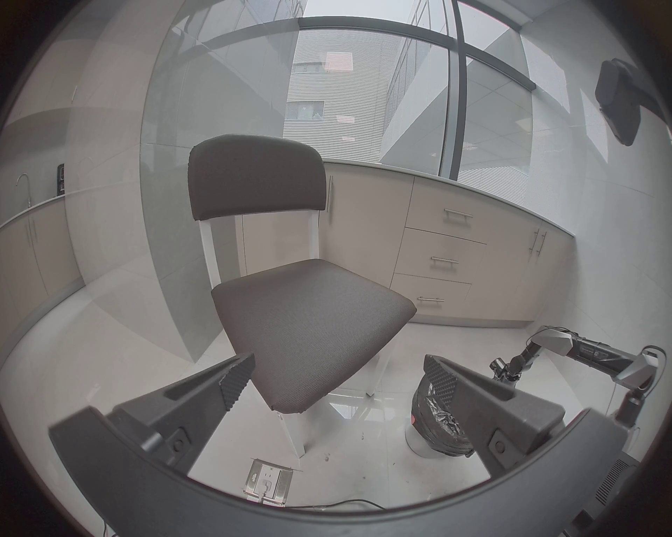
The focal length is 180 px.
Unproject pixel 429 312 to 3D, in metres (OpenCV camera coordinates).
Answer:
(0.518, 0.238, 0.920)

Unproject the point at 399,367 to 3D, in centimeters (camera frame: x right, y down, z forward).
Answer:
(28.8, 44.7, 73.0)

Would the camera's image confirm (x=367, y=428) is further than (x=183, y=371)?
No

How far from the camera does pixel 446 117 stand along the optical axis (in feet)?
3.00

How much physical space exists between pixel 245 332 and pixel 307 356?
115 mm

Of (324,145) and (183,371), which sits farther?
(324,145)

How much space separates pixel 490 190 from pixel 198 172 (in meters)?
1.64

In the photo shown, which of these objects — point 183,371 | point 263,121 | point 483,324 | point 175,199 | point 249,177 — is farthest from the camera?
point 483,324

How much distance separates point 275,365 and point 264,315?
4.52 inches

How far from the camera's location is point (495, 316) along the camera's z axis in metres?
0.89

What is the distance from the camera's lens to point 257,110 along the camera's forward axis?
71.1cm

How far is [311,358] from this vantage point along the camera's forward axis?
24.5 centimetres

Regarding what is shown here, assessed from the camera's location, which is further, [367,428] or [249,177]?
[367,428]

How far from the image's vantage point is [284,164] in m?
0.43

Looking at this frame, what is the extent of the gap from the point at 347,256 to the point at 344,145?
0.83 meters

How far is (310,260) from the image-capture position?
1.929 ft

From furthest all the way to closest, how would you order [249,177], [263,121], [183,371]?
[263,121] → [183,371] → [249,177]

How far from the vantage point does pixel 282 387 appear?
0.20 metres

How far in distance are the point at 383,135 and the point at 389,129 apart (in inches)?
2.42

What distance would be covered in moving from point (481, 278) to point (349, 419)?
914mm

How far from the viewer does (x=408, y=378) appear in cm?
67.6

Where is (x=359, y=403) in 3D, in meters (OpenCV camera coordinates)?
(0.088, 0.495, 0.570)

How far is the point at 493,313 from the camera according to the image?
88.3 centimetres
